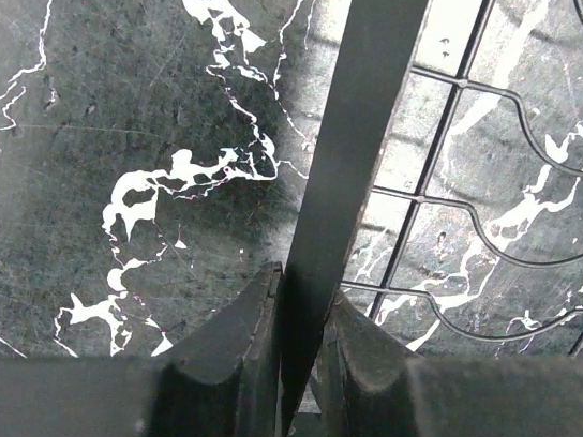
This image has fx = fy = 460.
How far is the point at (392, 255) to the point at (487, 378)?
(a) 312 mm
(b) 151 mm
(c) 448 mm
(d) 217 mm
b
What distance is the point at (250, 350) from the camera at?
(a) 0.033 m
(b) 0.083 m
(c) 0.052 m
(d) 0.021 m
b
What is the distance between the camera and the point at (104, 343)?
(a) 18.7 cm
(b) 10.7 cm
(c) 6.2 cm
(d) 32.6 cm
a
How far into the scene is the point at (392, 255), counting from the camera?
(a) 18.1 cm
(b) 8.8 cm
a
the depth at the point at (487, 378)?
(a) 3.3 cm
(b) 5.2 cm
a
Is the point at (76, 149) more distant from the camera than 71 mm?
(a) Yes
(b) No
a
